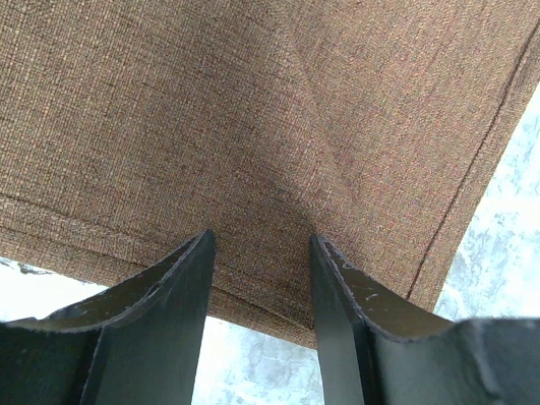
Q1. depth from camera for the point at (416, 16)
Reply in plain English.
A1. Seen from the camera, the point at (416, 16) lies at a depth of 6.0 inches.

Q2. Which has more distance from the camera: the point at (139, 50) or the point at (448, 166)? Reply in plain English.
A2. Checking the point at (448, 166) against the point at (139, 50), the farther from the camera turns out to be the point at (448, 166).

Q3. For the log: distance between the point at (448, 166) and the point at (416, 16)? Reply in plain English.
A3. From the point at (448, 166) to the point at (416, 16) it is 2.5 inches.

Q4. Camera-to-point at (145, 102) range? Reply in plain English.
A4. The point at (145, 102) sits 5.2 inches from the camera.

